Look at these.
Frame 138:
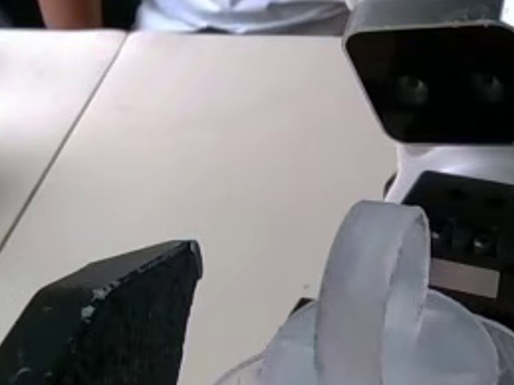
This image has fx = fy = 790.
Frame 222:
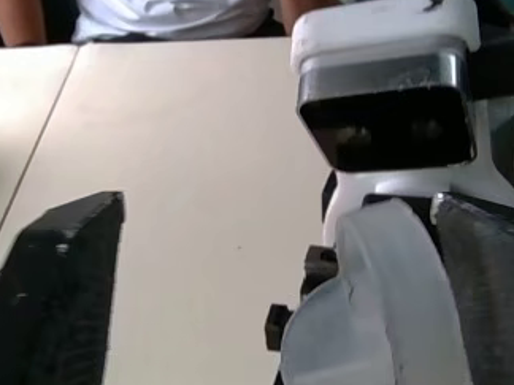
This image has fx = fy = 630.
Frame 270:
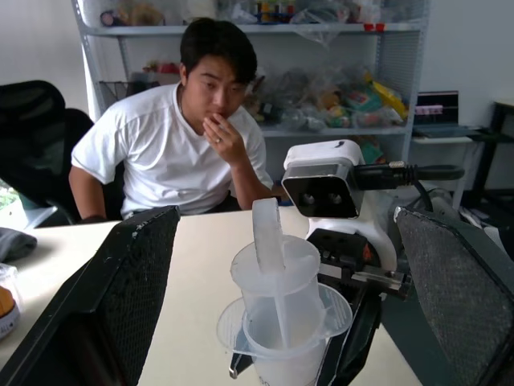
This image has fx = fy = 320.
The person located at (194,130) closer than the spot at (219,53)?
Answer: no
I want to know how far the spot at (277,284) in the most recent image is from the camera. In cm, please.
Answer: 12.5cm
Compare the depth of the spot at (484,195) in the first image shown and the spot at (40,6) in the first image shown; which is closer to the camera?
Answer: the spot at (484,195) in the first image shown
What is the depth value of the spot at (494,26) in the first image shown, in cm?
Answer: 15.1cm
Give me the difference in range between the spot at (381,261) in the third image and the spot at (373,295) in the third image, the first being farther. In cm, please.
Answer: 3.6cm
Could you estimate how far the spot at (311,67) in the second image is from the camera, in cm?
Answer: 15.9cm
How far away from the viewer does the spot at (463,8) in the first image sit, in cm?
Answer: 15.5cm
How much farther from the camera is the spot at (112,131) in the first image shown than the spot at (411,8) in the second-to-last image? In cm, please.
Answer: 44.1cm
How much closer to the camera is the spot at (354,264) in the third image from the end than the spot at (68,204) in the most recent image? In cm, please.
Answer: 86.0cm
